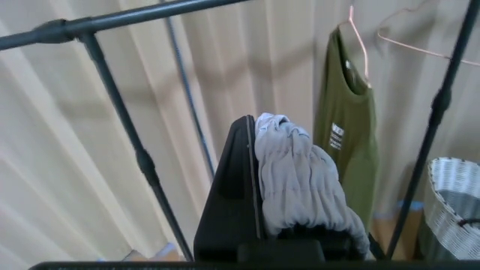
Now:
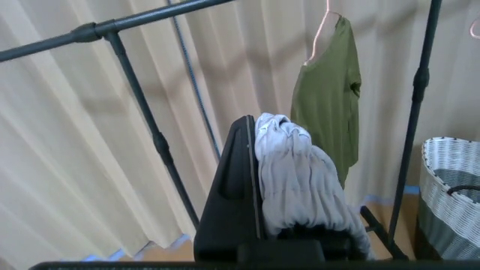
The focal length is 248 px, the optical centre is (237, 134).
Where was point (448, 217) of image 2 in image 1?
[456, 249]
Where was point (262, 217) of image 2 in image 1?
on the gripper
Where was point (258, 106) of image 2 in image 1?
hidden
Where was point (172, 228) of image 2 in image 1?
[158, 239]
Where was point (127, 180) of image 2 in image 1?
[110, 191]
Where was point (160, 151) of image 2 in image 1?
[144, 170]
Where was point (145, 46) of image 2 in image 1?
[133, 46]
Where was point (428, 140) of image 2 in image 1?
[434, 160]
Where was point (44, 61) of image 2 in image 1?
[15, 60]
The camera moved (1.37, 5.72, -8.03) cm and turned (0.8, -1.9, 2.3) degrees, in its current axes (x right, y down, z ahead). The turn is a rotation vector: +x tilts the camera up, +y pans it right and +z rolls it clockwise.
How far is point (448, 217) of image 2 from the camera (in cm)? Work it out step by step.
In image 1: (456, 249)
Lens distortion: small
Without the rotation = (456, 249) rotated by (-0.8, 1.9, -2.3) degrees = (477, 247)
Parallax in y = 247 - 217 = 30 px
Pixels from centre = 247 - 134 = 113 px
Depth = (focal length * move down - pixels from centre * move ahead) / parallax = (248 * 5.72 - 113 * (-8.03)) / 30 = (1418.56 - (-907.39)) / 30 = 2325.95 / 30 = 77.5 cm
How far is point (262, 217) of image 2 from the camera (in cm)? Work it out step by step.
In image 1: it moves with the camera, so can't triangulate
Depth: about 7.9 cm
